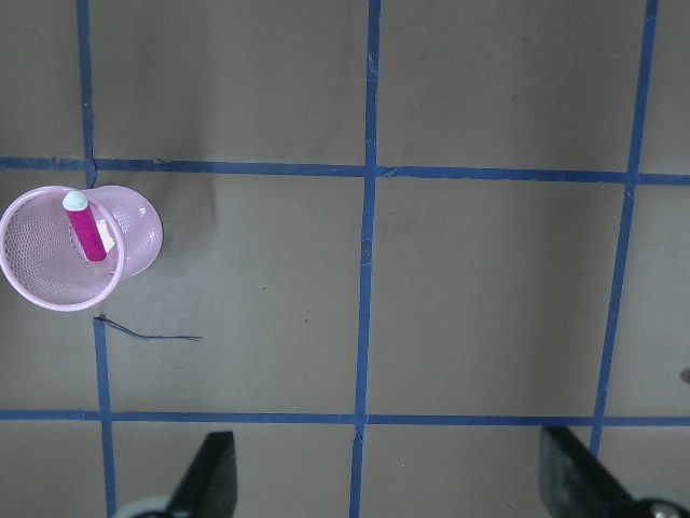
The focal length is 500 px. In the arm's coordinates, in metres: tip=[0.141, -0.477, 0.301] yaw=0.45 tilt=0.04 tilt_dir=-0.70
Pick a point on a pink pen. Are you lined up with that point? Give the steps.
Pink pen: at (76, 204)
Going straight down, the gripper lands at: (355, 278)
Offset right in the picture ≈ -0.188 m
Offset up in the picture ≈ 0.074 m
Picture right, in the arm's axes = (cos(yaw), sin(yaw)) = (cos(0.45), sin(0.45)) = (0.900, 0.435)
Picture up, in the arm's axes = (-sin(yaw), cos(yaw)) = (-0.435, 0.900)
Move = offset right × picture right + offset up × picture up = -0.188 × (0.900, 0.435) + 0.074 × (-0.435, 0.900) = (-0.201, -0.015) m
Goal = tip + move = (0.141, -0.477) + (-0.201, -0.015) = (-0.060, -0.492) m
Distance to move = √((-0.201)² + (-0.015)²) = 0.202 m
Lined up (within 0.02 m)? 0.202 ≥ 0.02, so no
